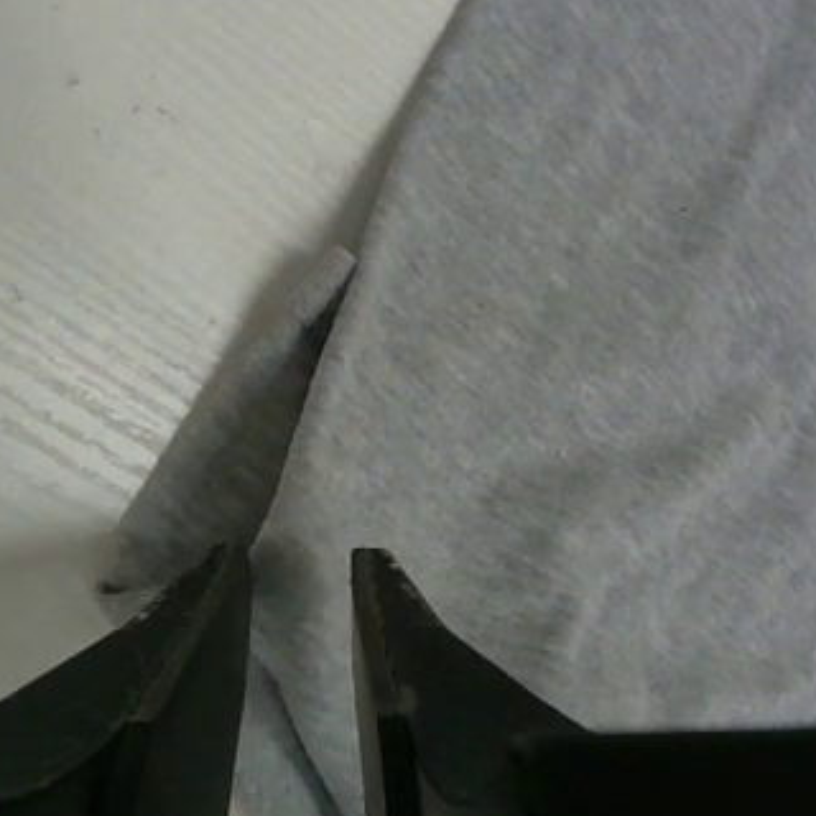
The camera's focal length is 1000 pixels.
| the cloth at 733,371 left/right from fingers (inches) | right 4.2 |
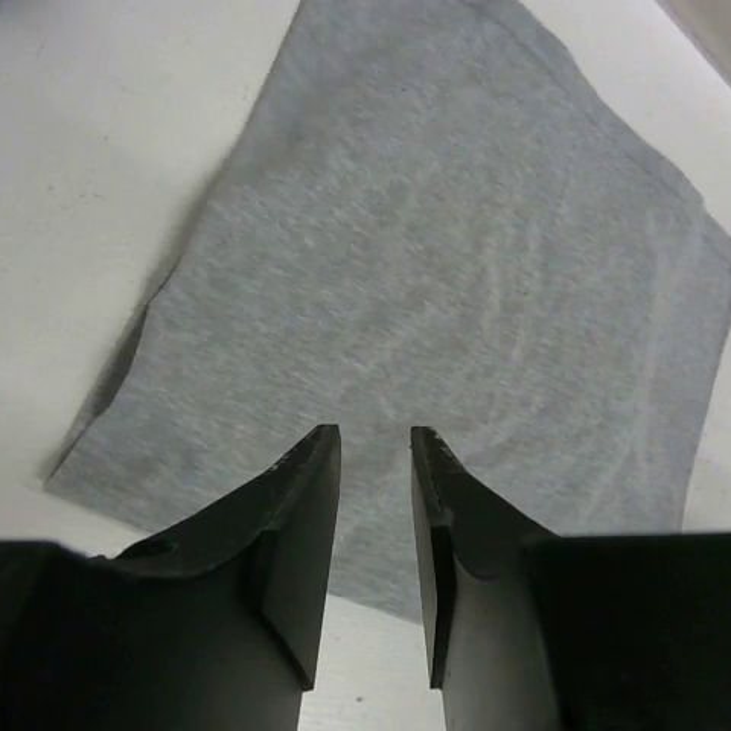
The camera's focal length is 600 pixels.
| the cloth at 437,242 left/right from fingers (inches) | right 1.2 |
